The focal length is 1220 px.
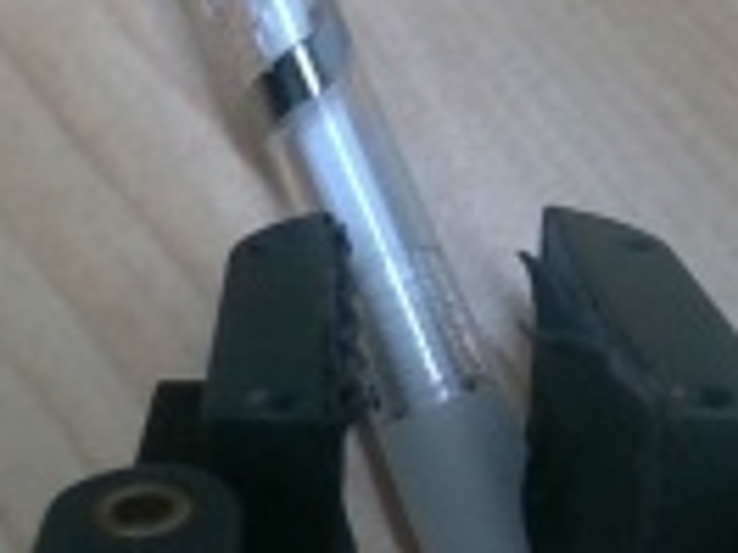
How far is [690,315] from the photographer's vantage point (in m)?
0.080

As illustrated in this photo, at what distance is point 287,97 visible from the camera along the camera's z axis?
0.119m

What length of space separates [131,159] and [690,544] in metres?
0.071

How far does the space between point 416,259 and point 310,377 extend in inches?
1.10

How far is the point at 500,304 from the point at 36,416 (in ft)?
0.147

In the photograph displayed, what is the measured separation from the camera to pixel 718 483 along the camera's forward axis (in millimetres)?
70

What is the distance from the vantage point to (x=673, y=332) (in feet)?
0.255

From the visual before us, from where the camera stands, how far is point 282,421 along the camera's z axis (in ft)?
0.228

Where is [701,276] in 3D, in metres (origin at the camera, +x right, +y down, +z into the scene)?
(0.032, 0.000, 0.117)

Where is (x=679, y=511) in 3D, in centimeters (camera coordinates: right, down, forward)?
(1.8, 1.3, 7.1)

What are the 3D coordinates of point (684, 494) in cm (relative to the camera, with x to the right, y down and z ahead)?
(1.8, 1.2, 7.1)

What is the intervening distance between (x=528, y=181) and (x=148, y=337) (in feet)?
0.131

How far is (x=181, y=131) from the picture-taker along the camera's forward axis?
0.401 feet

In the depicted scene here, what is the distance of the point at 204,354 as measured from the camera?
115 millimetres

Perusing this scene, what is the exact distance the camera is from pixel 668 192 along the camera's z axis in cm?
12.0

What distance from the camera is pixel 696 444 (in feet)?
0.229

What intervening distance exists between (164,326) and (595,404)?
51mm
